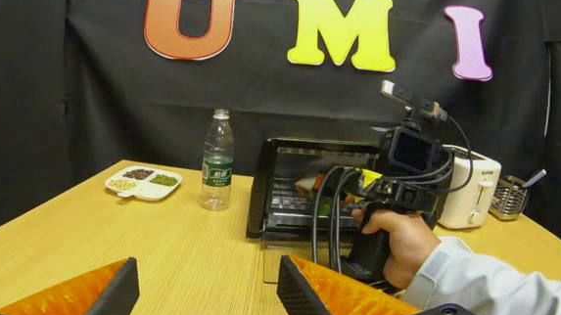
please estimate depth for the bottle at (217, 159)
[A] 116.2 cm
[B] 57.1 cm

[B] 57.1 cm

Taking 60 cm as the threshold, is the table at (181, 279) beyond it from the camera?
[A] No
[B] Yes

[A] No

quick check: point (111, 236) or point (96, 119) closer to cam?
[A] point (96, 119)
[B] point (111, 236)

[B] point (111, 236)

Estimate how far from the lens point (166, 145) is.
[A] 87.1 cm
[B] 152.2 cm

[A] 87.1 cm

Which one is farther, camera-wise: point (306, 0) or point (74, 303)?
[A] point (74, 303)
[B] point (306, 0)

[B] point (306, 0)

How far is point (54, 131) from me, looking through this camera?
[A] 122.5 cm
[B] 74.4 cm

[B] 74.4 cm

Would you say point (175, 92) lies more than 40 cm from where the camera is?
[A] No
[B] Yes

[B] Yes

